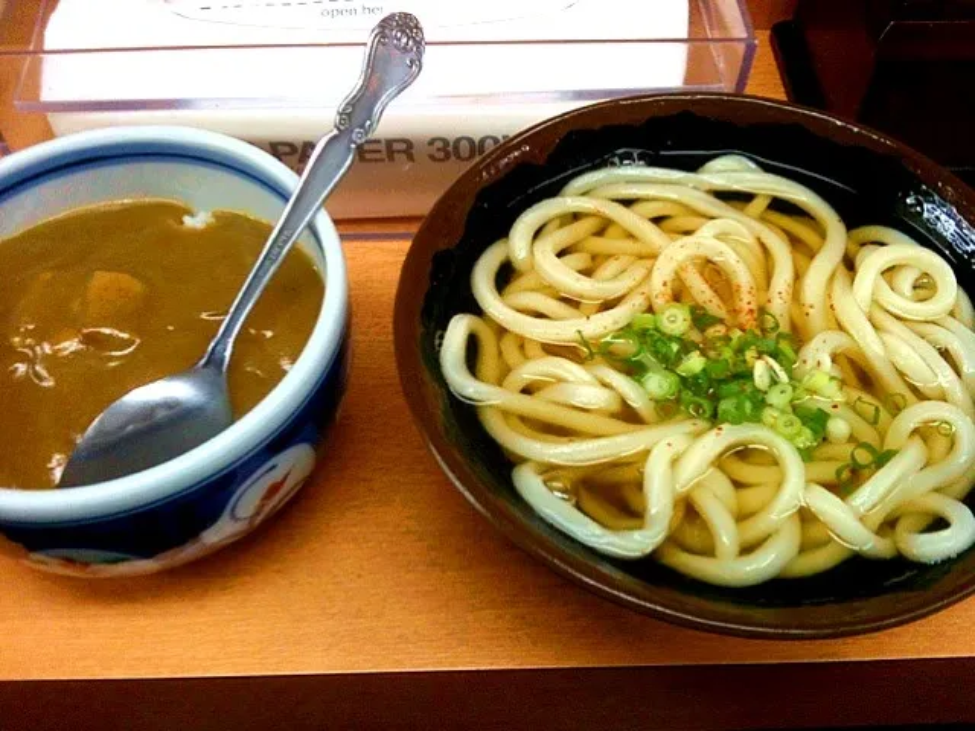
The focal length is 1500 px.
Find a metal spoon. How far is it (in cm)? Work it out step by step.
Location: (204, 383)
Edge pixels: (86, 483), (419, 26)
Span in the image = √((419 - 86)² + (483 - 26)²) = 565 px
Real span ≈ 15.9 cm
Depth = focal length × real span / span in the image = 1500 × 15.9 / 565 = 42.2 cm
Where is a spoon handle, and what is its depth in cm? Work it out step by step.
Location: (329, 159)
Edge pixels: (207, 366), (415, 19)
Span in the image = √((415 - 207)² + (366 - 19)²) = 405 px
Real span ≈ 12.3 cm
Depth = focal length × real span / span in the image = 1500 × 12.3 / 405 = 45.6 cm
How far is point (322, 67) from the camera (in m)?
0.516
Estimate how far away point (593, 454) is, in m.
0.449
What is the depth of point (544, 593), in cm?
44.6
